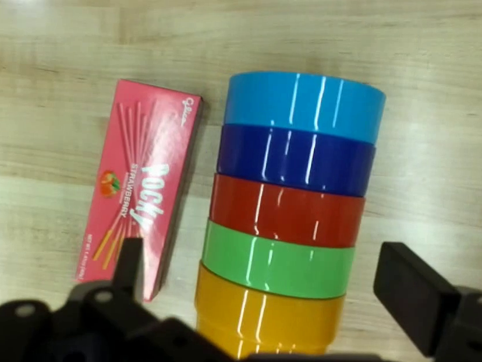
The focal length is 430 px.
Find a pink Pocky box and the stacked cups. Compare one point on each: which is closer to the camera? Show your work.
Pink Pocky box: pixel (146, 181), depth ≈ 29.6 cm
Stacked cups: pixel (286, 214), depth ≈ 20.2 cm
Depths: 20.2 < 29.6
Closer to the camera: stacked cups
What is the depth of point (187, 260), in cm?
32.7
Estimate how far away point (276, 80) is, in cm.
20.0
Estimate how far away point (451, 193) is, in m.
0.285
